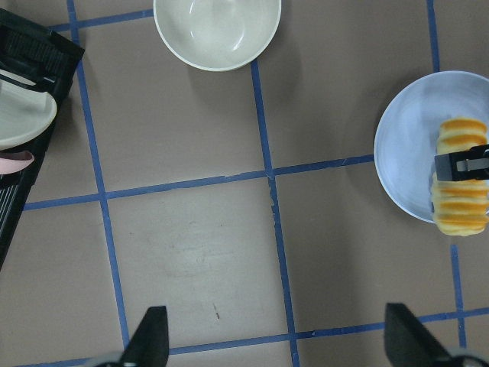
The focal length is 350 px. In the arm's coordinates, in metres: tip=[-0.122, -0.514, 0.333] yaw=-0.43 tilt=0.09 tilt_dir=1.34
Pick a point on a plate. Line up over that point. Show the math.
Plate: at (438, 97)
Where the gripper would land: (261, 218)
Offset right in the picture ≈ 0.242 m
Offset up in the picture ≈ 0.161 m
Picture right, in the arm's axes = (cos(yaw), sin(yaw)) = (cos(-0.43), sin(-0.43)) = (0.909, -0.417)
Picture up, in the arm's axes = (-sin(yaw), cos(yaw)) = (0.417, 0.909)
Move = offset right · picture right + offset up · picture up = 0.242 · (0.909, -0.417) + 0.161 · (0.417, 0.909) = (0.287, 0.045) m
Goal = tip + move = (-0.122, -0.514) + (0.287, 0.045) = (0.165, -0.469) m
Length of the move = √(0.287² + 0.045²) = 0.291 m
Lined up to begin with (within 0.02 m)? 0.291 ≥ 0.02, so no
